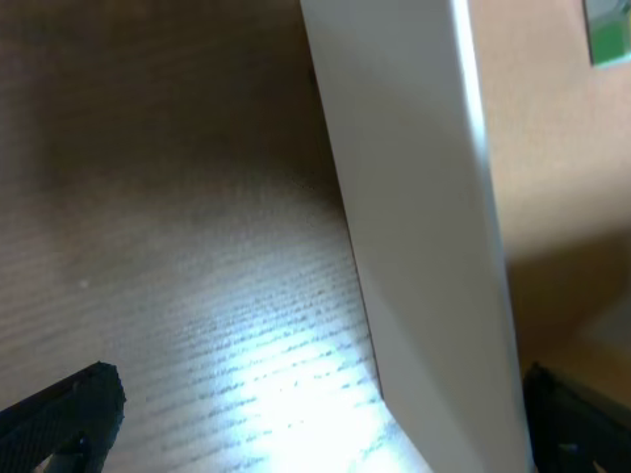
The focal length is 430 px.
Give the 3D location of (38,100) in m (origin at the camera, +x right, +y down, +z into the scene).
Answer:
(-0.096, -0.047, 0.148)

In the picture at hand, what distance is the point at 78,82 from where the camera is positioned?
0.15m

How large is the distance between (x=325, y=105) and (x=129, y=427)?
148 mm

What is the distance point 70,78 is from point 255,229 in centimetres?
8.4

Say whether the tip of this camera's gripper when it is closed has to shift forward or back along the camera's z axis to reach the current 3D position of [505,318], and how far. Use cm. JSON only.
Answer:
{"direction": "back", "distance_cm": 1.7}

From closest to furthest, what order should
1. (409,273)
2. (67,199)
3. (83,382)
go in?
(83,382)
(409,273)
(67,199)

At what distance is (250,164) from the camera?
16.6cm

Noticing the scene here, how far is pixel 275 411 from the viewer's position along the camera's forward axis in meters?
0.18

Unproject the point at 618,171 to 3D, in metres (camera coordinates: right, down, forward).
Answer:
(0.146, -0.031, 0.203)

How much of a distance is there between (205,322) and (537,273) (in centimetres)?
15.2

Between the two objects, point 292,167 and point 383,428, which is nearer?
point 292,167

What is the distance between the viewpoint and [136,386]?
16.6 cm

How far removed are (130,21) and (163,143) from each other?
4.4 cm

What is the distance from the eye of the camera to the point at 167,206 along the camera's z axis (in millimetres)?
161

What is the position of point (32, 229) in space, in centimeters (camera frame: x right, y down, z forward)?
(-10.1, -0.3, 15.2)

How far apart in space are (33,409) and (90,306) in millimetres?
97

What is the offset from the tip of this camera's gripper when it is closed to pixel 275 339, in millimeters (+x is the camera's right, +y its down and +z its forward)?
(-16, 9, 81)

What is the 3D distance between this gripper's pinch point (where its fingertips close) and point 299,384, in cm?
9.0

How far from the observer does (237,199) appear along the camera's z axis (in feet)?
0.55

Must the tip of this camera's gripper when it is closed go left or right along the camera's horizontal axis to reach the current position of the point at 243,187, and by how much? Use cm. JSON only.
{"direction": "left", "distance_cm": 2.7}

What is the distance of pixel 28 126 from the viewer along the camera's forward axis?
14.8cm

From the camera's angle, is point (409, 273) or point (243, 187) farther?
point (243, 187)

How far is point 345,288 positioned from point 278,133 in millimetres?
69

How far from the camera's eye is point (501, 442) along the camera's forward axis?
88 mm

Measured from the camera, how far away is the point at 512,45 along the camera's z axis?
0.18 metres

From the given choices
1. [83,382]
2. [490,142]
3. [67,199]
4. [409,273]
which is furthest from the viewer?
[490,142]
